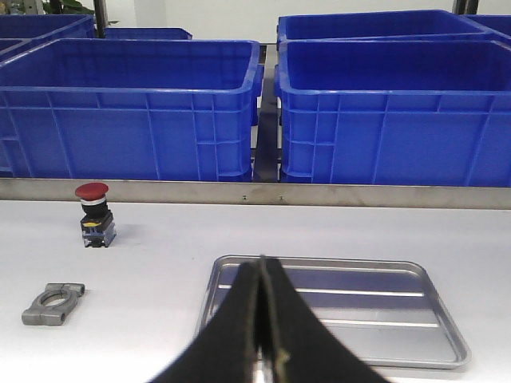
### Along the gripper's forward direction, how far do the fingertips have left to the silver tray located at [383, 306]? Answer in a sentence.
Along where the gripper points, the separation between its tips and the silver tray located at [383, 306] is 21.5 cm.

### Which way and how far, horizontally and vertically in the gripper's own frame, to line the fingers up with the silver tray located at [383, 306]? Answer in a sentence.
To center the silver tray located at [383, 306] on the tool axis, the gripper moves 12.4 cm to the right and 17.6 cm down.

